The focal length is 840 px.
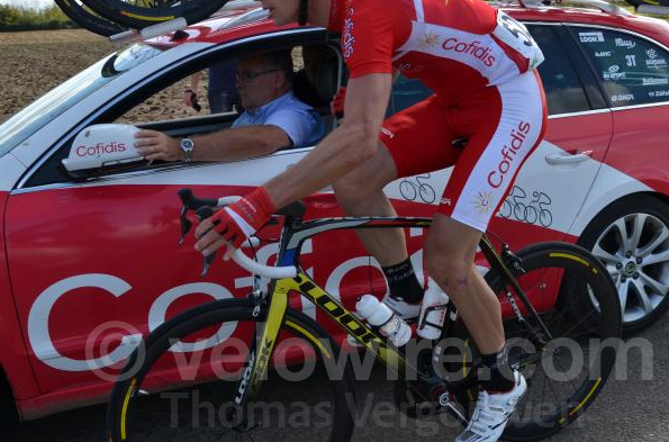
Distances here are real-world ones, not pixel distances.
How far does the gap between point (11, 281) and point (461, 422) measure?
1755 mm

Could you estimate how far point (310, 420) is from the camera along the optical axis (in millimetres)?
3579

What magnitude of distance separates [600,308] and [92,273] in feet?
6.78

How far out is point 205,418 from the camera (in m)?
3.66

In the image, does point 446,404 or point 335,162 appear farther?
point 446,404

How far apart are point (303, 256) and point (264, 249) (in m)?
0.16

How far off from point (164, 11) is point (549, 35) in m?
1.83

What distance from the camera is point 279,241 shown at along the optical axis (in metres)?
2.90

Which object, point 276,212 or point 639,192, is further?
point 639,192

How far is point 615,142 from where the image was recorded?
403cm

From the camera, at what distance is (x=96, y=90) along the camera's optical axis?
3.47m

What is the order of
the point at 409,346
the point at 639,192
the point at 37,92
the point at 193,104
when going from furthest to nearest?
the point at 37,92 → the point at 193,104 → the point at 639,192 → the point at 409,346

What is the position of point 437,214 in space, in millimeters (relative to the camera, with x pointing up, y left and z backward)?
(23, -362, -2919)

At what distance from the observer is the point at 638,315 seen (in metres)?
4.30

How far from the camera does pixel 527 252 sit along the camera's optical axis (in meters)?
3.23

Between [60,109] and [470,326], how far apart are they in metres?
1.88

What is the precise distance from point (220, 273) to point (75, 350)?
0.62m

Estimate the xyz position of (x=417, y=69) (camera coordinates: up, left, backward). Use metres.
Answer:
(0.53, -0.29, -2.94)

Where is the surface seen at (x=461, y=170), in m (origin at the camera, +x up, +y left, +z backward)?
(0.18, -0.44, -2.92)

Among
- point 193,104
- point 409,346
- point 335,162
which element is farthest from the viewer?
point 193,104

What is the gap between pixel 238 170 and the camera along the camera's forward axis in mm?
3454

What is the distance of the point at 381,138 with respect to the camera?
316cm

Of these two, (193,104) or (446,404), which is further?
(193,104)
